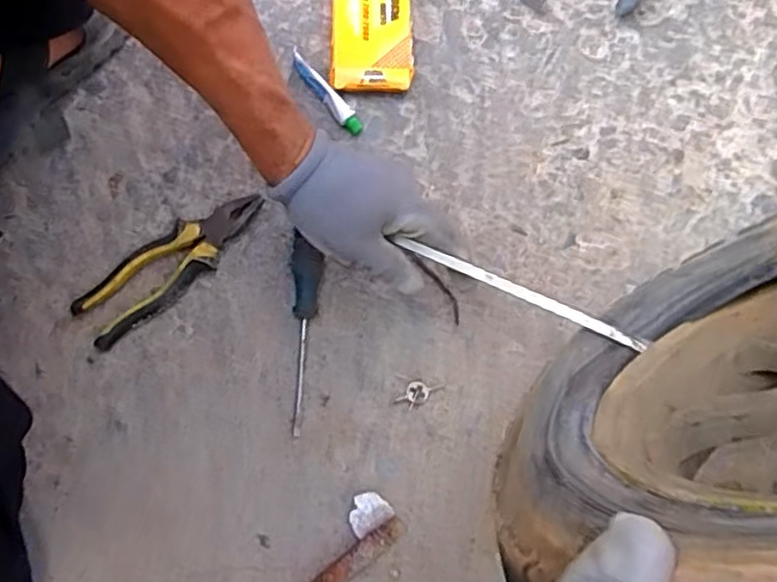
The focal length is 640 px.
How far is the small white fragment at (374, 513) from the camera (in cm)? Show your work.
Edge pixels: (351, 532), (391, 505)
Actual size parallel to the image plane ≈ 3.9 cm
Size in pixels = √((391 - 351)² + (532 - 505)²) = 48 px
Depth = focal length · actual size / size in pixels = 640 · 3.9 / 48 = 52.0 cm
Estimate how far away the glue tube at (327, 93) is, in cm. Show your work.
Edge pixels: (292, 53), (360, 134)
Actual size parallel to the image plane ≈ 10.0 cm
Size in pixels = √((360 - 292)² + (134 - 53)²) = 106 px
Depth = focal length · actual size / size in pixels = 640 · 10.0 / 106 = 60.4 cm
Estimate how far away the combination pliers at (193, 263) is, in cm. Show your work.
Edge pixels: (80, 316), (252, 194)
Actual size parallel to the image plane ≈ 18.8 cm
Size in pixels = √((252 - 80)² + (316 - 194)²) = 211 px
Depth = focal length · actual size / size in pixels = 640 · 18.8 / 211 = 57.0 cm
